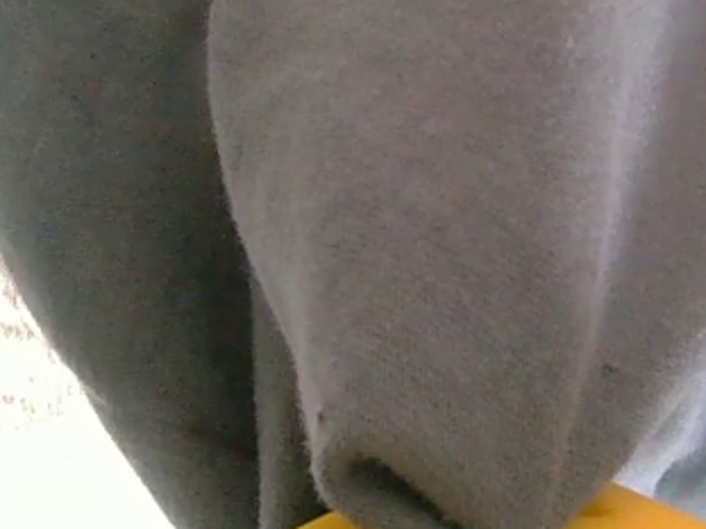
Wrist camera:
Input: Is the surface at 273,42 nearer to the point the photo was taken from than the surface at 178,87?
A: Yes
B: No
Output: A
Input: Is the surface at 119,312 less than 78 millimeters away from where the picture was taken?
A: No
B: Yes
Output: A
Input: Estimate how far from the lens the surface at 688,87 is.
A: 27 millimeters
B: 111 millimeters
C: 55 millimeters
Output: B
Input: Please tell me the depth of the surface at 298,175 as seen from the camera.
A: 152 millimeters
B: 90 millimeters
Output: B
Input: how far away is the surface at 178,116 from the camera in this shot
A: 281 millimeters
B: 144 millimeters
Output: B
